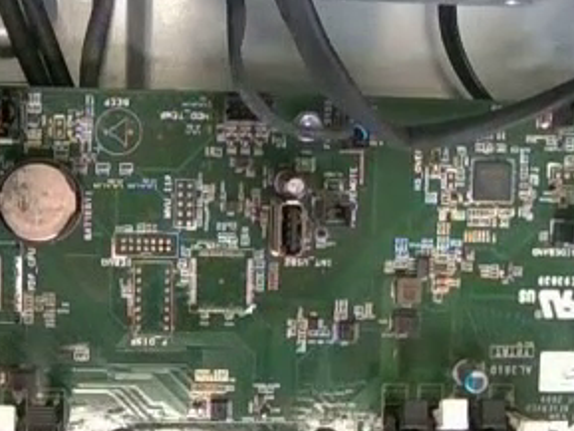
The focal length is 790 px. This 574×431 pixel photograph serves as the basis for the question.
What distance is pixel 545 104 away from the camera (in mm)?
214

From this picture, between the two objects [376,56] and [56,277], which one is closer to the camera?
[56,277]

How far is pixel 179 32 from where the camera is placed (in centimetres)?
22.4

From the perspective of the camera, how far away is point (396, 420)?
0.218 metres

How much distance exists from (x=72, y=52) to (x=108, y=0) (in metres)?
0.018

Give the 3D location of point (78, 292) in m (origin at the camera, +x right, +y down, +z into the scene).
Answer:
(-0.056, 0.021, 0.208)

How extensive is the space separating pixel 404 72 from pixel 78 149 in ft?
0.314

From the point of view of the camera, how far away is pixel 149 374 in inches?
8.36

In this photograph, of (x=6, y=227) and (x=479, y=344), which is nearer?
(x=6, y=227)

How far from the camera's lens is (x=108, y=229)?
0.209m

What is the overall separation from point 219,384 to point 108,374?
0.031 m

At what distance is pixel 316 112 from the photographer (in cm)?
21.5

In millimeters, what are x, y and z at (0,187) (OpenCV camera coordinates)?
(-74, -7, 199)

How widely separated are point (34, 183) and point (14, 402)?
0.059m

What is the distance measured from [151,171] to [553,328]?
121 millimetres

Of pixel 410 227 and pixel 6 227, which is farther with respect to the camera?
pixel 410 227

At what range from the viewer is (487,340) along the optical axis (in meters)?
0.226

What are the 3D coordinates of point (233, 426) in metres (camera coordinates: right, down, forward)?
(-0.015, 0.058, 0.216)

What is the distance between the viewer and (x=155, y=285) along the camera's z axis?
21.1 cm

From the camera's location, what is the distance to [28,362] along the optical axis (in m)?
0.207

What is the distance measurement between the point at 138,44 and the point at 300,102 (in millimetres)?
50
